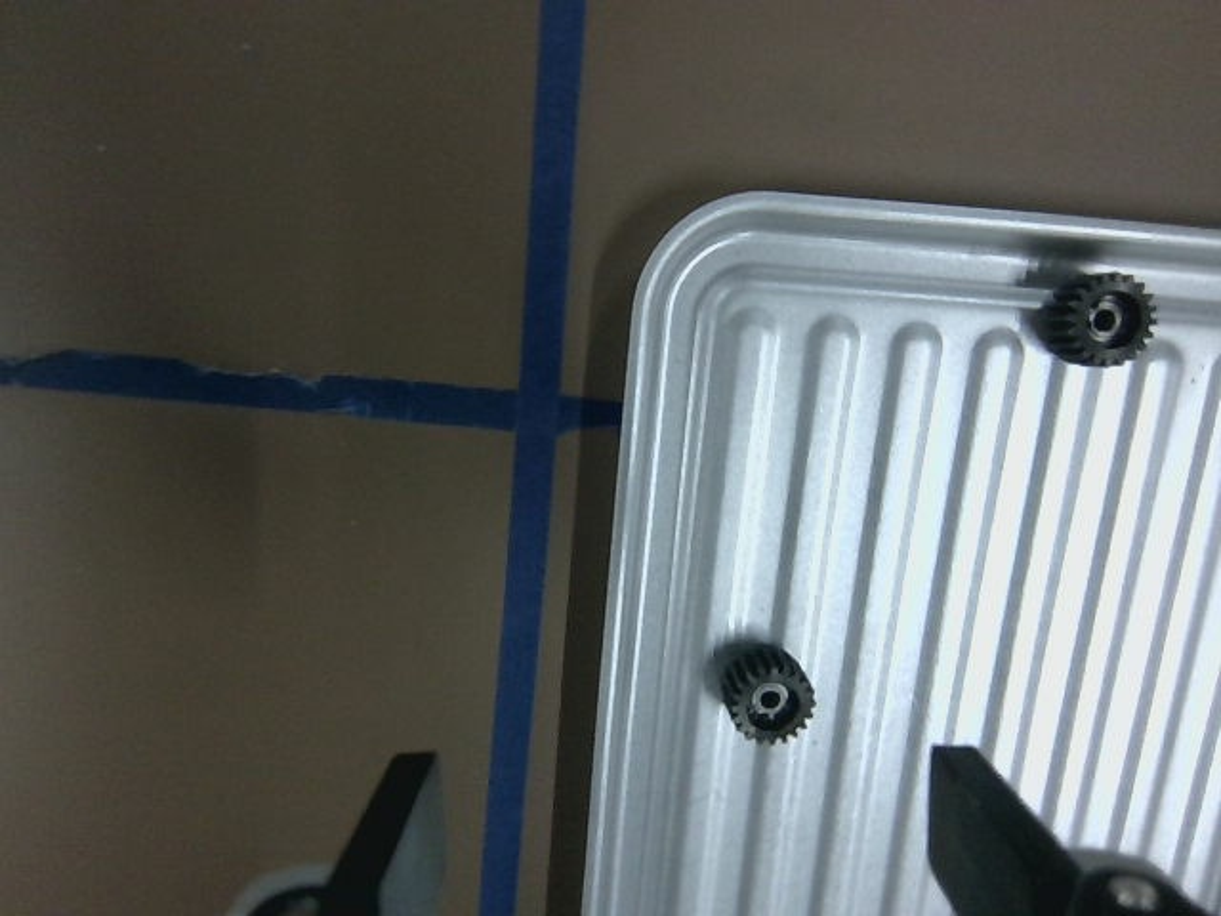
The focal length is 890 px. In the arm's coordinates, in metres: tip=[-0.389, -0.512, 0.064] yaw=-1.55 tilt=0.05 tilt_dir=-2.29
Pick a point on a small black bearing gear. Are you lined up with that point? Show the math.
Small black bearing gear: at (1099, 319)
Going straight down, the gripper lands at: (651, 646)
Offset right in the picture ≈ 0.106 m
Offset up in the picture ≈ 0.080 m
Picture right, in the arm's axes = (cos(yaw), sin(yaw)) = (cos(-1.55), sin(-1.55)) = (0.021, -1.000)
Picture up, in the arm's axes = (-sin(yaw), cos(yaw)) = (1.000, 0.021)
Move = offset right × picture right + offset up × picture up = 0.106 × (0.021, -1.000) + 0.080 × (1.000, 0.021) = (0.082, -0.104) m
New position = tip + move = (-0.389, -0.512) + (0.082, -0.104) = (-0.307, -0.616) m
Length of the move = √(0.082² + (-0.104)²) = 0.132 m
Lined up (within 0.02 m)? 0.132 ≥ 0.02, so no
